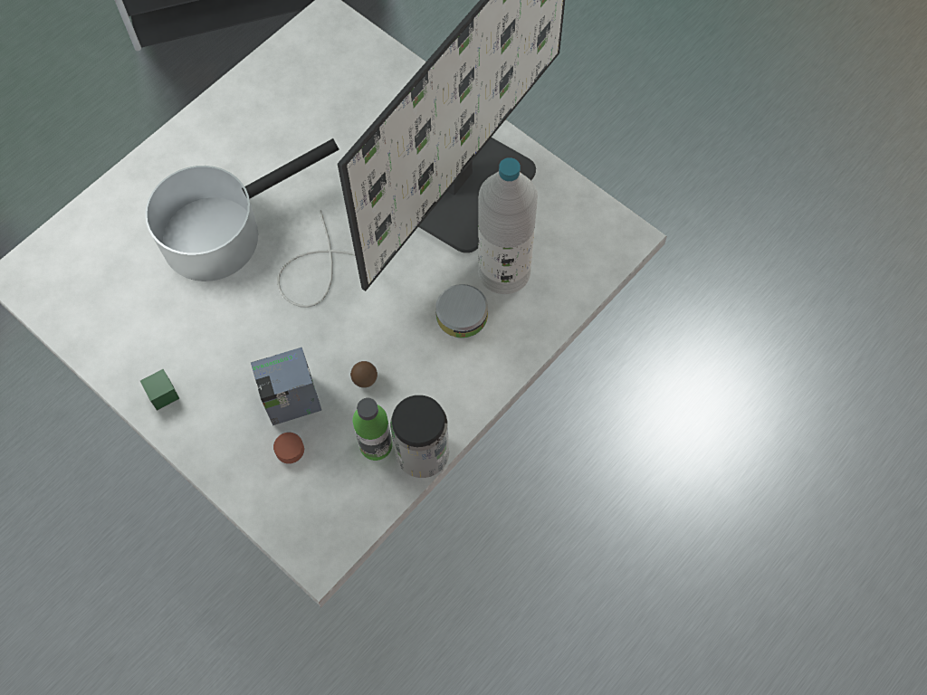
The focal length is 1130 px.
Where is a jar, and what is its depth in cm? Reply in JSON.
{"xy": [420, 436], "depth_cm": 161.7}
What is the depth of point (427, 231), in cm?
192.3
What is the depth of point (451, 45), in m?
1.57
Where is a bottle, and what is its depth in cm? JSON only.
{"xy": [506, 229], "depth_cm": 168.9}
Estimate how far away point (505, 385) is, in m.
1.81
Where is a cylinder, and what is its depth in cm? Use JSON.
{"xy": [289, 448], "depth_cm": 174.8}
